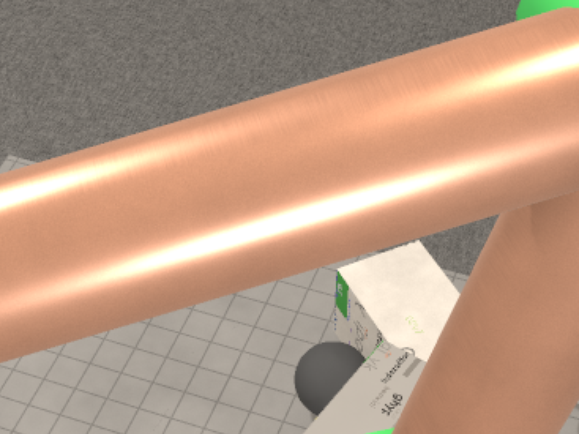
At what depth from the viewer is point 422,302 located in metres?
1.056

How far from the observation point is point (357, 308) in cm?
106.5

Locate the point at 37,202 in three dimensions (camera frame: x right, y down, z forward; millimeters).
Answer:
(-90, -5, 529)

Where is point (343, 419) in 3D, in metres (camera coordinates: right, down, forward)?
(0.031, 0.117, 0.860)

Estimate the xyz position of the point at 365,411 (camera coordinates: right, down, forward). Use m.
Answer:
(0.044, 0.113, 0.864)

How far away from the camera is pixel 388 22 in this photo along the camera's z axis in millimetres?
2406

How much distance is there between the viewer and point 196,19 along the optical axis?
7.903ft

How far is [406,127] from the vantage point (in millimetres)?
535

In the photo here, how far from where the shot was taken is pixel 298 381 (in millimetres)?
1047

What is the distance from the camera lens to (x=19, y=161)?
125.8 centimetres

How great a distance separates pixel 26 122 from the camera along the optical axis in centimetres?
222.9

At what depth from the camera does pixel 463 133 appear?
0.536m
